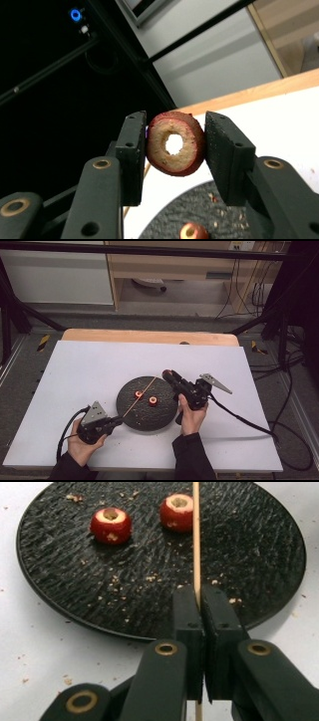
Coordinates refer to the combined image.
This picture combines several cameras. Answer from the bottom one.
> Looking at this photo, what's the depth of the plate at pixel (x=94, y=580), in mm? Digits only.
169
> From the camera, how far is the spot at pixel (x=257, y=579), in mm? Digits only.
175
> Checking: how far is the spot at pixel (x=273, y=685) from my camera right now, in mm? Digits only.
57
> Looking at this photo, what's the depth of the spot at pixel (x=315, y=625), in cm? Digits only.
17.3
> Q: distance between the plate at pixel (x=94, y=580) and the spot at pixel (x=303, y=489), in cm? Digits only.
25.7
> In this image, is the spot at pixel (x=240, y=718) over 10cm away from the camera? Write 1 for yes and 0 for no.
0
